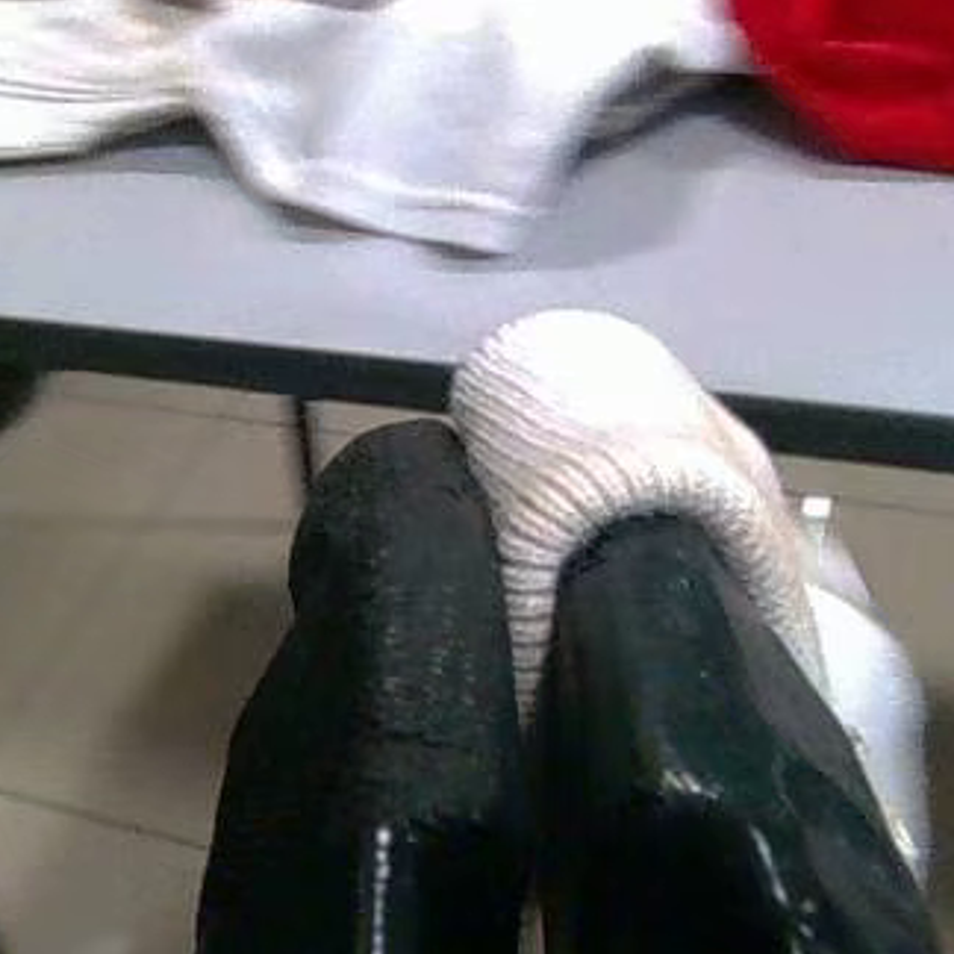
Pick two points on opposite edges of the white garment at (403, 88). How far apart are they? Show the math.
True size ≈ 14.5 cm
Opposite edges: (194, 81), (668, 97)
Apparent size = √((668 − 194)² + (97 − 81)²) = 474 px
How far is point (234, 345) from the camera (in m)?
0.30
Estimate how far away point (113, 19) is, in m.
0.44
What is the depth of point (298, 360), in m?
0.29
